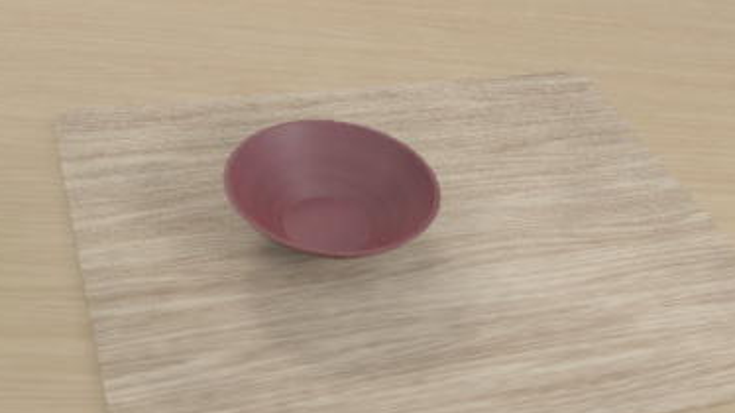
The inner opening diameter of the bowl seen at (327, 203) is 3.6in.
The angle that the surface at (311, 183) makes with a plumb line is 50 deg.
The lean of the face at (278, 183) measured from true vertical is 49 deg.
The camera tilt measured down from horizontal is 38 deg.
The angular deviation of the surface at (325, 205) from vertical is 88 deg.
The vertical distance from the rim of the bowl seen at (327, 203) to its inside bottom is 1.0in.
